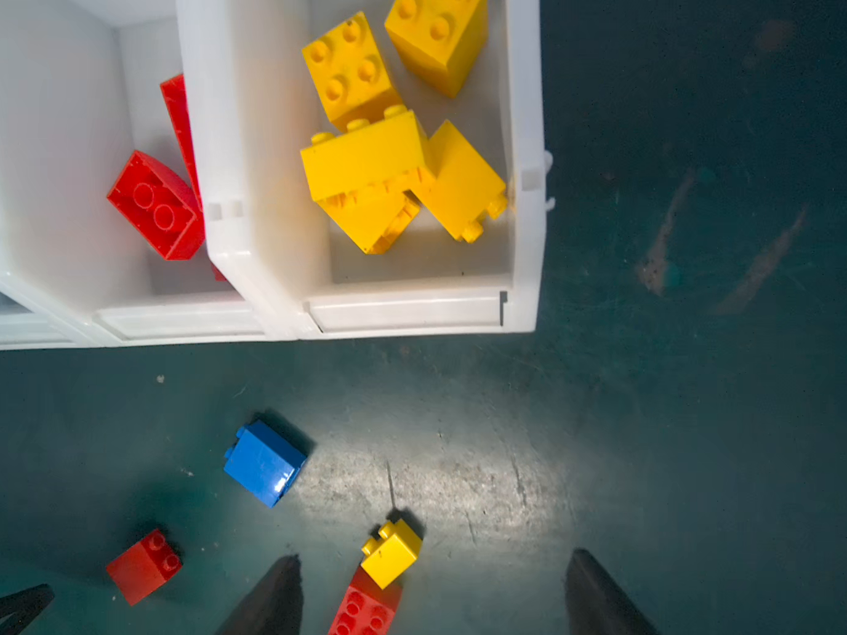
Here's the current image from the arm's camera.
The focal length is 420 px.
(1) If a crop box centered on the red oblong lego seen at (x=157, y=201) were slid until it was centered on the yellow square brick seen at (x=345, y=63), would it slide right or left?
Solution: right
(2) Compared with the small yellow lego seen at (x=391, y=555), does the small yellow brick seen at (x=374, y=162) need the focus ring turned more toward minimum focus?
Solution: yes
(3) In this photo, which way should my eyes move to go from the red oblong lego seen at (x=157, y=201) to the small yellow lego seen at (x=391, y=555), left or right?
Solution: right
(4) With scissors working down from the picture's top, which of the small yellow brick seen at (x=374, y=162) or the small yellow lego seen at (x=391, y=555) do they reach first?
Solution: the small yellow brick
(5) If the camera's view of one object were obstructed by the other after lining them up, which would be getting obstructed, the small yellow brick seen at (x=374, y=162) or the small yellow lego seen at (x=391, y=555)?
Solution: the small yellow lego
